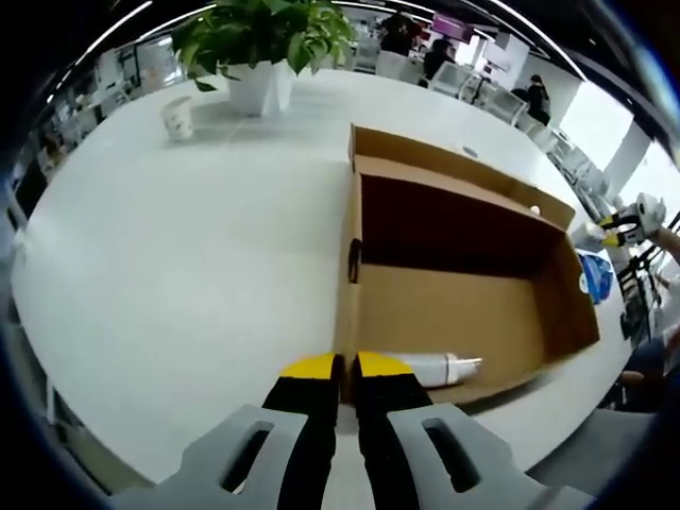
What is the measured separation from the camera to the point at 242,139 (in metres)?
0.327

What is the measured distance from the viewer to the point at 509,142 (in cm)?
57.6

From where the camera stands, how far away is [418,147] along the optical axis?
28.6 cm

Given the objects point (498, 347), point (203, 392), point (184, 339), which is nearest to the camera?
point (203, 392)

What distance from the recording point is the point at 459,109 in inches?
25.31

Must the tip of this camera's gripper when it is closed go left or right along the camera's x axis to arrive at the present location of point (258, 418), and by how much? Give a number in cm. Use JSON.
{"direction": "left", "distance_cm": 2.6}

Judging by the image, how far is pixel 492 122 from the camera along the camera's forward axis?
676 mm

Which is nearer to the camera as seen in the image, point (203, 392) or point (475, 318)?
point (203, 392)

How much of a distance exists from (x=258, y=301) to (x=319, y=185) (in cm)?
16.6

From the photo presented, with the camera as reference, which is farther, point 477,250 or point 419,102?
point 419,102

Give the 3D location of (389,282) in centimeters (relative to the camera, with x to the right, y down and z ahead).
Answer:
(4.1, 2.7, 21.6)

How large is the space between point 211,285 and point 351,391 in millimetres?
171

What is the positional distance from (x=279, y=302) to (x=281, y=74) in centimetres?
41.6

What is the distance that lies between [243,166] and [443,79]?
103.17 inches

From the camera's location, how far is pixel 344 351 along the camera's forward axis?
0.101 m

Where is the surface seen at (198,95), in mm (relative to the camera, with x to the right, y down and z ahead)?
(-497, -529, 481)

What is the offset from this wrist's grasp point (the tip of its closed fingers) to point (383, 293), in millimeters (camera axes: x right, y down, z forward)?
(36, -13, 84)

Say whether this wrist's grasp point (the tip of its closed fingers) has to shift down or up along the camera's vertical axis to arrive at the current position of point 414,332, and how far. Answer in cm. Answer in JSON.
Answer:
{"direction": "down", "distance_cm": 2.1}

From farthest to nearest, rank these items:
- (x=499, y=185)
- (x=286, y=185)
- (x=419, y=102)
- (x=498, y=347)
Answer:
1. (x=419, y=102)
2. (x=499, y=185)
3. (x=286, y=185)
4. (x=498, y=347)

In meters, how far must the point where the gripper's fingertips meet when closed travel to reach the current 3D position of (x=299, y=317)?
0.078

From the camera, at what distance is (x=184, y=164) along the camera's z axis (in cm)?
28.1

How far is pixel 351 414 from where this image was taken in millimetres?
150

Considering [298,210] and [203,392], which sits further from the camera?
[298,210]

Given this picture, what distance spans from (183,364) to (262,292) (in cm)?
10.9

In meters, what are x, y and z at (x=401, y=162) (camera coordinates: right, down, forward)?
(0.078, -0.133, 0.300)

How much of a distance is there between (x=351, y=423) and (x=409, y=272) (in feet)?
0.510

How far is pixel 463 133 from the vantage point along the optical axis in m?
0.491
